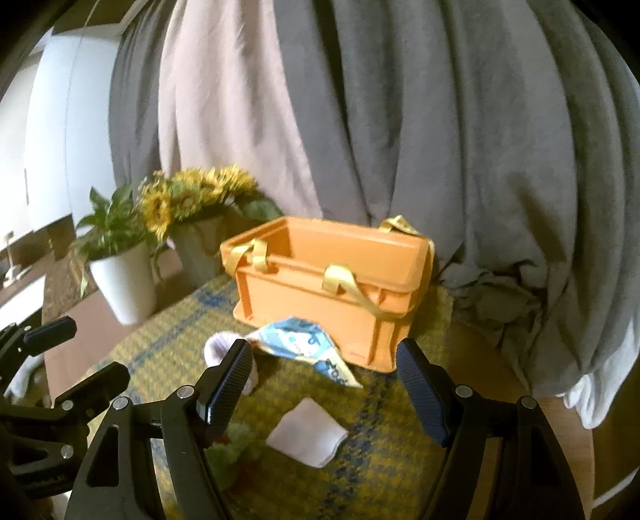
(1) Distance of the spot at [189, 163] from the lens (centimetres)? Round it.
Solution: 53 cm.
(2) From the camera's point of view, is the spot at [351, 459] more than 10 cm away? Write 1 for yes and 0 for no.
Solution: 1
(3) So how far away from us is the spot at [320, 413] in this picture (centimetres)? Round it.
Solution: 25 cm.
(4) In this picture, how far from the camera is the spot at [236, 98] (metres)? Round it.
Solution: 0.43 m.
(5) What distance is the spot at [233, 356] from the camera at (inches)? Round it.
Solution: 4 in.
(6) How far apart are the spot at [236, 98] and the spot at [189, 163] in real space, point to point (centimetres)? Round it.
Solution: 21 cm.
